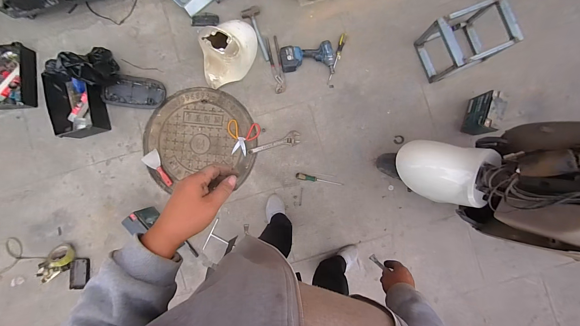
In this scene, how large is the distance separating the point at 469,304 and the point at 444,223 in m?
0.452

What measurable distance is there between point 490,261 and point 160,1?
2158 mm

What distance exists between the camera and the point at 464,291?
1.300 meters

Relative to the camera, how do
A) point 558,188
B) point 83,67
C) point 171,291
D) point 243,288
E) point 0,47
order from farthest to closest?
point 0,47 > point 83,67 > point 558,188 > point 171,291 > point 243,288

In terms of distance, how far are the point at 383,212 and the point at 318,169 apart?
40.5cm

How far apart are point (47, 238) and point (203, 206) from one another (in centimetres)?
142.5

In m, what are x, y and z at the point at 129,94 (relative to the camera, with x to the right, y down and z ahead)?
(-0.795, -0.337, 1.242)

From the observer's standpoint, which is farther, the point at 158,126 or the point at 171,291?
the point at 158,126

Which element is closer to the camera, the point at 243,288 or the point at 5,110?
the point at 243,288

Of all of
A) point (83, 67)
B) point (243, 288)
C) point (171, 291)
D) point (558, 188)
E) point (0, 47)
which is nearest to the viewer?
point (243, 288)

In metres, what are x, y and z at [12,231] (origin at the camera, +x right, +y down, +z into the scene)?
(-1.341, 0.333, 1.216)

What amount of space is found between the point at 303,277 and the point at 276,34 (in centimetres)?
125.2

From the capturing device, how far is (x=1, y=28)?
124.6 cm

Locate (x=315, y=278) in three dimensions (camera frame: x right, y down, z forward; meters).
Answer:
(0.106, 0.480, 1.040)

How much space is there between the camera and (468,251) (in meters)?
1.282

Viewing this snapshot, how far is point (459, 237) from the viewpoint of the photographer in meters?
1.271

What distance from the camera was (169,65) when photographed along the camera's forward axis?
1279mm

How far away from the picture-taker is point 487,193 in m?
0.811

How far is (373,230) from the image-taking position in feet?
4.278

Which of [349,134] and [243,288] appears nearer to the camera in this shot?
[243,288]

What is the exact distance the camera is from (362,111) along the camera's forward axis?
1.283 m

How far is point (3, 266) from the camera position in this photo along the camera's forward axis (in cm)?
121.3

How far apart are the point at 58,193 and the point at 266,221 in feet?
3.378
